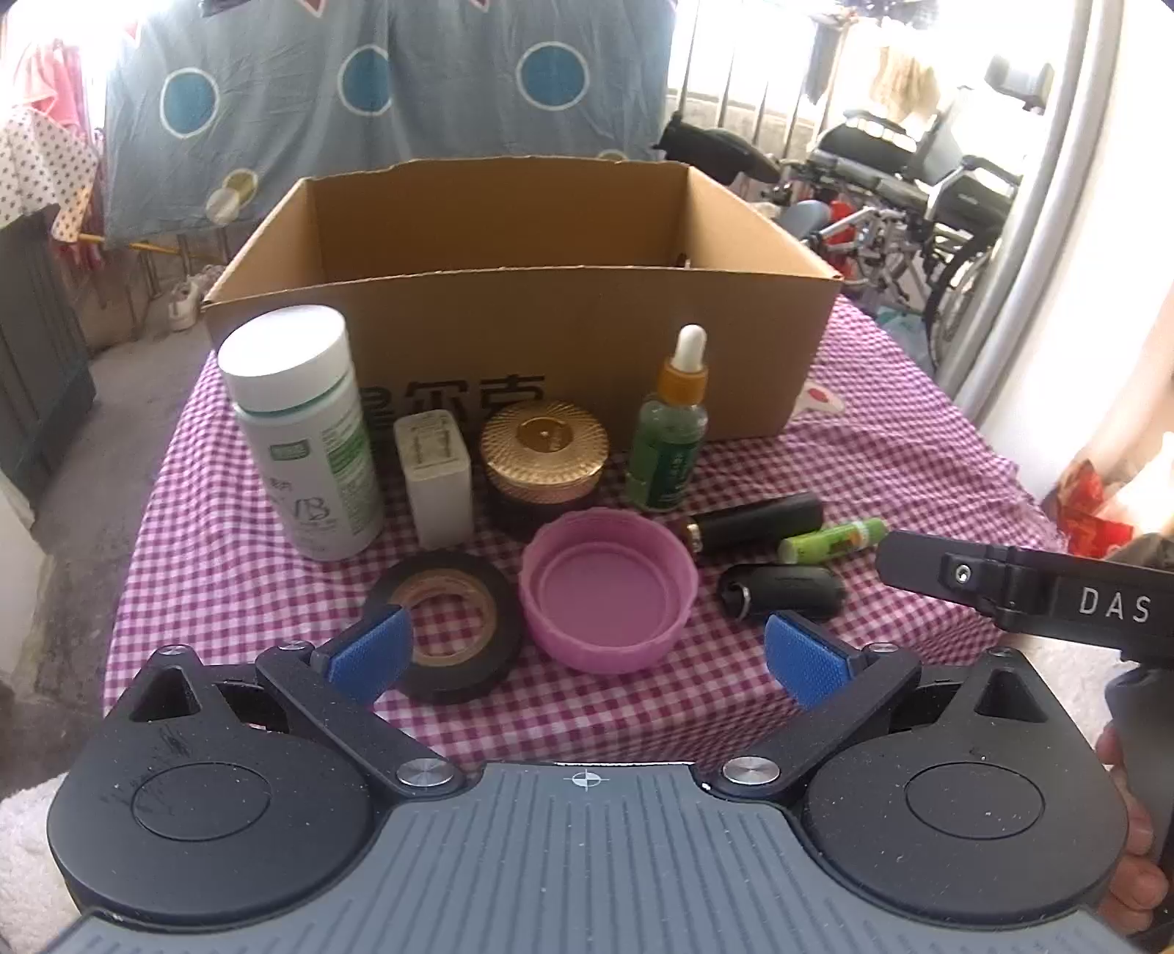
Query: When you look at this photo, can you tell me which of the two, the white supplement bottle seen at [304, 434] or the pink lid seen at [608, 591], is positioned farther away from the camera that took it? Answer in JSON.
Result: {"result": "pink lid"}
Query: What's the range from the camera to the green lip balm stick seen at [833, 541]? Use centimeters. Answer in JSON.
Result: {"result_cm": 25.0}
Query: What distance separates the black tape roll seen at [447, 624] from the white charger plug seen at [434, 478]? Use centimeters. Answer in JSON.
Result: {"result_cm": 5.9}
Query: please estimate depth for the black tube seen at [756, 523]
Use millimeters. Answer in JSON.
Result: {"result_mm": 247}
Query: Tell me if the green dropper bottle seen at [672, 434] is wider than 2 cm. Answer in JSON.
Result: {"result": true}
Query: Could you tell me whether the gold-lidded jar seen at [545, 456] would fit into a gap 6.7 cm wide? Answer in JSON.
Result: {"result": true}
